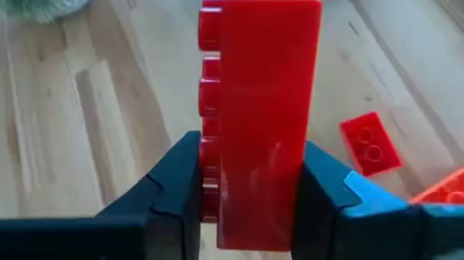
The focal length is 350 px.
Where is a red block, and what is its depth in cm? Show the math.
Pixel: (365, 134)
Endpoints: (359, 116), (381, 171)
Size in pixels = sqrt((381 - 359)^2 + (171 - 116)^2) = 59 px
True size ≈ 4.6 cm
Depth = focal length * true size / size in pixels = 350 * 4.6 / 59 = 27.3 cm
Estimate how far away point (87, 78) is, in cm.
40.6
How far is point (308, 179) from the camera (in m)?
0.074
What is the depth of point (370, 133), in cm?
28.6
